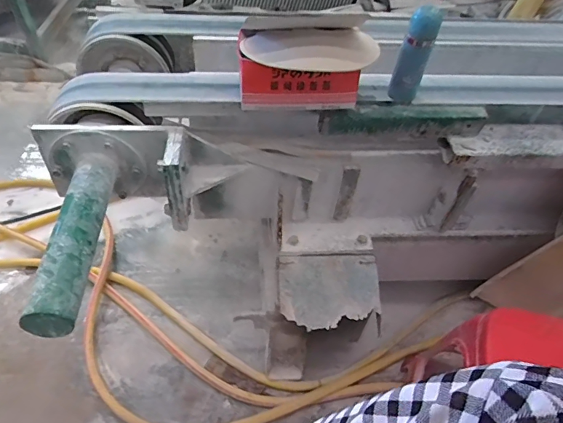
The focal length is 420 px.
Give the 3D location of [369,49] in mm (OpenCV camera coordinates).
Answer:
(177, -327, 871)

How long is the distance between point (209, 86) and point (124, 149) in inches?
9.78

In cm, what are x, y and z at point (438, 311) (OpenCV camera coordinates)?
(55.7, 35.3, 152.2)

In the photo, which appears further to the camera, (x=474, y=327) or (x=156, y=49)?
(x=156, y=49)

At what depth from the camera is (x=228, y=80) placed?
1018 millimetres

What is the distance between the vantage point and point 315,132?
1.117m

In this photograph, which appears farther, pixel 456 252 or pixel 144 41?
pixel 456 252

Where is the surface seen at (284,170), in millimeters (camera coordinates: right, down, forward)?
(8, -101, 1056)

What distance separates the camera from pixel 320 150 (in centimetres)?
111.5

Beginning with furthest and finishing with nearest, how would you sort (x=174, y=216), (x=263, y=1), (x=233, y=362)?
(x=263, y=1), (x=233, y=362), (x=174, y=216)

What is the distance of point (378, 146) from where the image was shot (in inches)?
44.54

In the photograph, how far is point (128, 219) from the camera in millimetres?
1701

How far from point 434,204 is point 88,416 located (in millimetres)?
1161

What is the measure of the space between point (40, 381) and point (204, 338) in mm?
502

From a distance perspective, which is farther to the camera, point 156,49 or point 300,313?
point 156,49

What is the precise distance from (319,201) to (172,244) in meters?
0.757

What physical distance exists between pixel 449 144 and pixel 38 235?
147.2 cm

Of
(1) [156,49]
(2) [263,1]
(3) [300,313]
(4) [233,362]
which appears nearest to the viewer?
(3) [300,313]

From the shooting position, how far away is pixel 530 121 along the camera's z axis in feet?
3.513

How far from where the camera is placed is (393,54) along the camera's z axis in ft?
4.031

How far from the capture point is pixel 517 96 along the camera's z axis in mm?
1080

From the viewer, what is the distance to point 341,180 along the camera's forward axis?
42.78 inches

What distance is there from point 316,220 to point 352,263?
0.156 m
